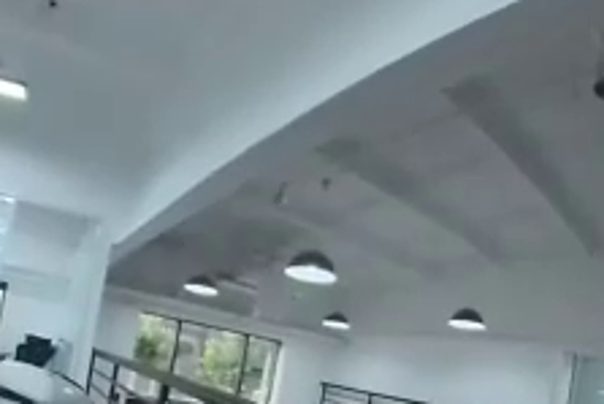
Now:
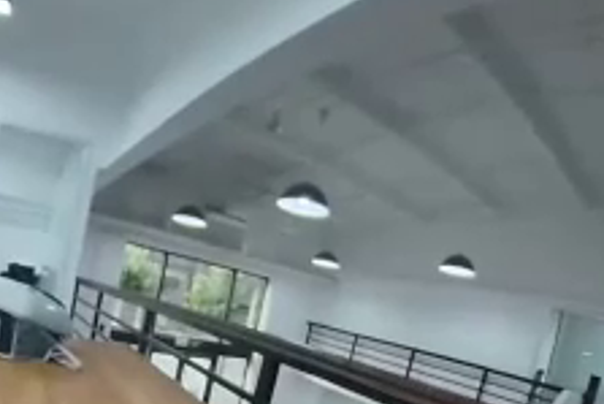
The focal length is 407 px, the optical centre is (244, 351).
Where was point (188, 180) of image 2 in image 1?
[199, 251]
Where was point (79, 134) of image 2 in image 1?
[94, 211]
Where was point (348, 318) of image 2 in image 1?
[361, 377]
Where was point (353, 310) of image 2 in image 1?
[366, 368]
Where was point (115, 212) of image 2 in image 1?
[129, 284]
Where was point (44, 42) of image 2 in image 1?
[58, 123]
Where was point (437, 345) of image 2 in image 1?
[452, 398]
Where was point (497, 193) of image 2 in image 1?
[500, 245]
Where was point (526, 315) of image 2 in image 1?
[539, 361]
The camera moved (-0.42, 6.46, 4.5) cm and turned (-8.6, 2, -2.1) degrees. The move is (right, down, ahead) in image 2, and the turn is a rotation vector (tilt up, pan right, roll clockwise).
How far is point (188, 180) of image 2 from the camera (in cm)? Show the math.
Match in image 1: (199, 251)
Lens distortion: too large to triangulate
Depth by eye ≈ 669.5 cm
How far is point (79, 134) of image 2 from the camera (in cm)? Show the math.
Match in image 1: (94, 211)
Lens distortion: too large to triangulate
Depth by eye ≈ 373.0 cm
